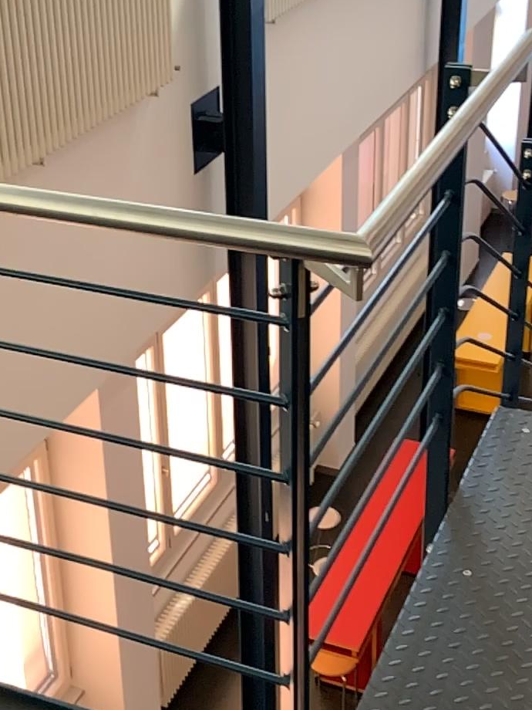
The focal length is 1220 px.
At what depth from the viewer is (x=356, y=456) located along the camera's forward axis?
6.96ft

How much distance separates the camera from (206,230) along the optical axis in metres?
1.60

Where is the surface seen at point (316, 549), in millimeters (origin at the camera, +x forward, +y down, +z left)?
(2070, 323, -84)

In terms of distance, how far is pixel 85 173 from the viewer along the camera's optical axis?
15.3 feet

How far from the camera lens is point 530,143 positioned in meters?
3.39

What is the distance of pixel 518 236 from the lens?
3451mm

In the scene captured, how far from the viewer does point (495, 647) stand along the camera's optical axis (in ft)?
7.60

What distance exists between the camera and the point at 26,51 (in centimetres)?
417

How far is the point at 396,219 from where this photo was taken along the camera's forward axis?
167 centimetres

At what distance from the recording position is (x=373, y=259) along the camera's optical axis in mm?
1641

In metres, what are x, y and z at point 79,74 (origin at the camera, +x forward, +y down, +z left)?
(4.51, -1.05, 0.70)

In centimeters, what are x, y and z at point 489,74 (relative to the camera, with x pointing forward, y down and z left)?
(231, -53, -43)
